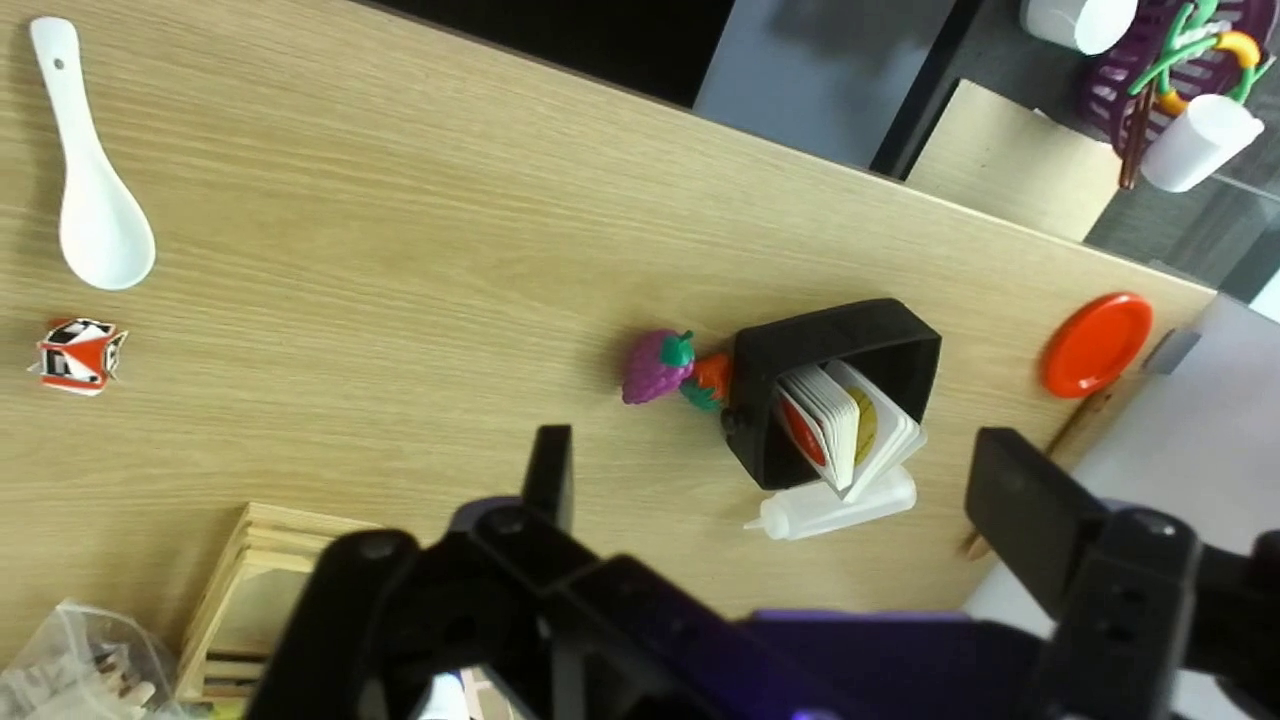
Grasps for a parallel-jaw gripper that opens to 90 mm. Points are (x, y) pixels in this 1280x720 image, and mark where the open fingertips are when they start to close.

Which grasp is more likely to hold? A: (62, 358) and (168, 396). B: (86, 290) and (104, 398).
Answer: B

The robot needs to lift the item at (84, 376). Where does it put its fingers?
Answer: [[23, 326], [139, 362]]

